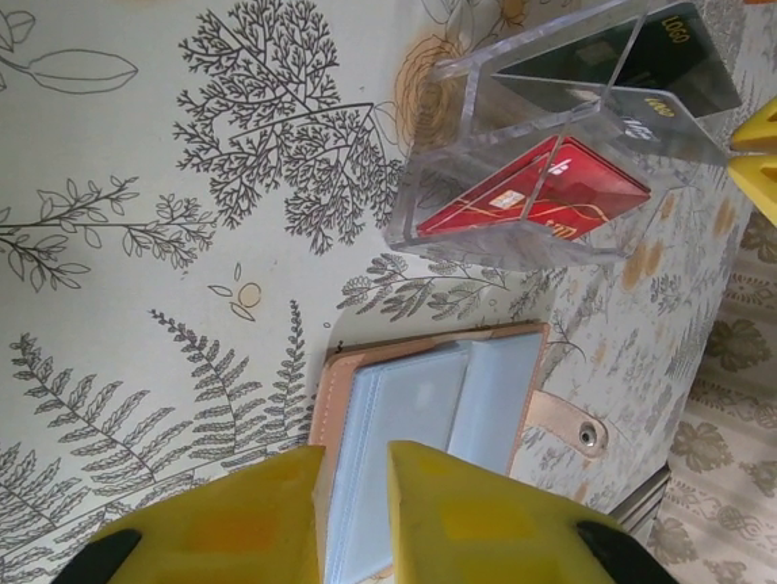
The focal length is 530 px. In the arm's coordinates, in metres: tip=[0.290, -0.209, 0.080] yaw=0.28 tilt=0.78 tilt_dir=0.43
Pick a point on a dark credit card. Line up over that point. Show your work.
Dark credit card: pixel (673, 57)
Going straight down, the gripper lands at: (183, 350)
Error right in the image ≈ 0.134 m
Error up in the image ≈ 0.071 m
Image right, in the arm's axes = (cos(yaw), sin(yaw)) = (cos(0.28), sin(0.28)) = (0.961, 0.276)
Image up, in the arm's axes = (-sin(yaw), cos(yaw)) = (-0.276, 0.961)
Move = error right × image right + error up × image up = 0.134 × (0.961, 0.276) + 0.071 × (-0.276, 0.961) = (0.109, 0.105) m
New position = tip + move = (0.290, -0.209) + (0.109, 0.105) = (0.399, -0.104) m
Distance to move = √(0.109² + 0.105²) = 0.151 m
Lined up already (within 0.02 m)? 0.151 ≥ 0.02, so no
